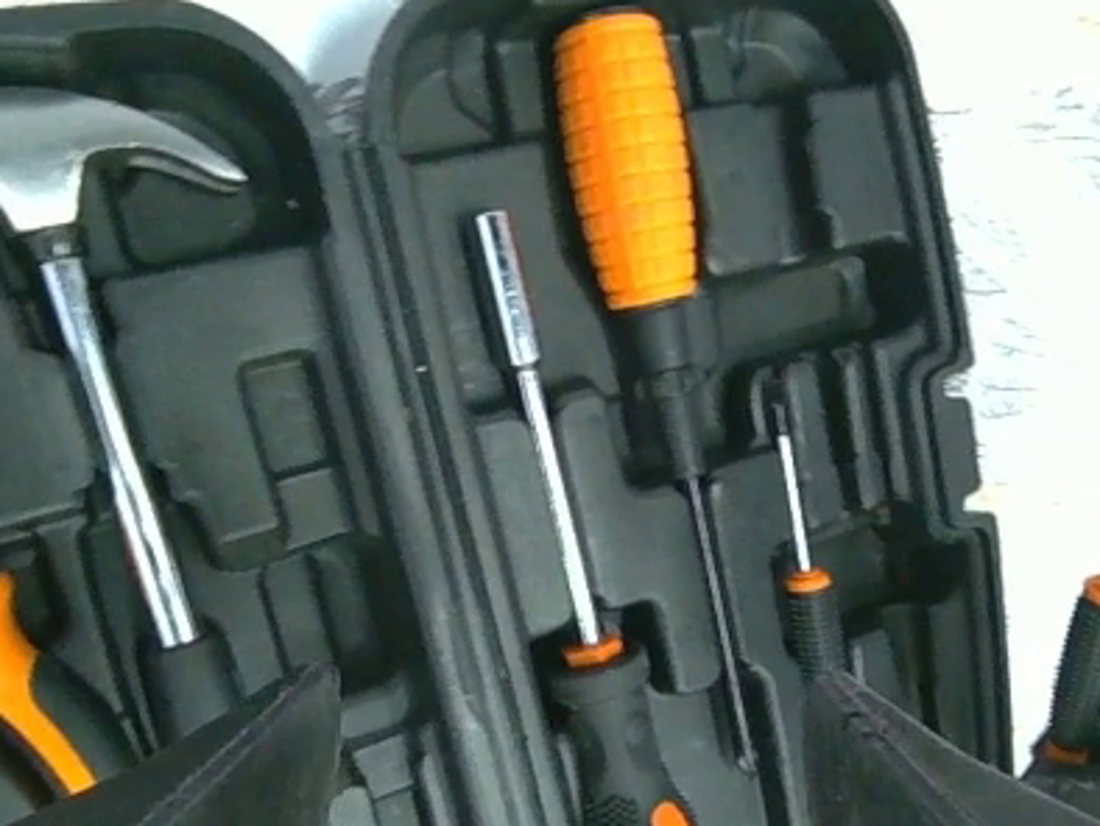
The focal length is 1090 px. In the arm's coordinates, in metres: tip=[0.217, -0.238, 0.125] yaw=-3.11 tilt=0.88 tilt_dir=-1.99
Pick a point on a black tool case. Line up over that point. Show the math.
Black tool case: at (316, 383)
Going straight down, the gripper lands at: (361, 598)
Offset right in the picture ≈ -0.012 m
Offset up in the picture ≈ 0.046 m
Picture right, in the arm's axes = (cos(yaw), sin(yaw)) = (cos(-3.11), sin(-3.11)) = (-1.000, -0.032)
Picture up, in the arm's axes = (-sin(yaw), cos(yaw)) = (0.032, -1.000)
Move = offset right × picture right + offset up × picture up = -0.012 × (-1.000, -0.032) + 0.046 × (0.032, -1.000) = (0.013, -0.046) m
Goal = tip + move = (0.217, -0.238) + (0.013, -0.046) = (0.230, -0.284) m
Distance to move = √(0.013² + (-0.046)²) = 0.048 m
Lined up before the move (within 0.02 m)? 0.048 ≥ 0.02, so no
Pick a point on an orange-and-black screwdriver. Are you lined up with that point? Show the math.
Orange-and-black screwdriver: at (1098, 634)
Going straight down, the gripper lands at: (361, 598)
Offset right in the picture ≈ 0.139 m
Offset up in the picture ≈ -0.006 m
Picture right, in the arm's axes = (cos(yaw), sin(yaw)) = (cos(-3.11), sin(-3.11)) = (-1.000, -0.032)
Picture up, in the arm's axes = (-sin(yaw), cos(yaw)) = (0.032, -1.000)
Move = offset right × picture right + offset up × picture up = 0.139 × (-1.000, -0.032) + (-0.006) × (0.032, -1.000) = (-0.139, 0.002) m
Goal = tip + move = (0.217, -0.238) + (-0.139, 0.002) = (0.078, -0.236) m
Distance to move = √((-0.139)² + 0.002²) = 0.139 m
Lined up (within 0.02 m)? 0.139 ≥ 0.02, so no
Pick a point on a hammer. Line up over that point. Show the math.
Hammer: at (6, 154)
Going straight down, the gripper lands at: (361, 598)
Offset right in the picture ≈ -0.064 m
Offset up in the picture ≈ 0.084 m
Picture right, in the arm's axes = (cos(yaw), sin(yaw)) = (cos(-3.11), sin(-3.11)) = (-1.000, -0.032)
Picture up, in the arm's axes = (-sin(yaw), cos(yaw)) = (0.032, -1.000)
Move = offset right × picture right + offset up × picture up = -0.064 × (-1.000, -0.032) + 0.084 × (0.032, -1.000) = (0.067, -0.082) m
Goal = tip + move = (0.217, -0.238) + (0.067, -0.082) = (0.284, -0.320) m
Distance to move = √(0.067² + (-0.082)²) = 0.106 m
Lined up before the move (within 0.02 m)? 0.106 ≥ 0.02, so no
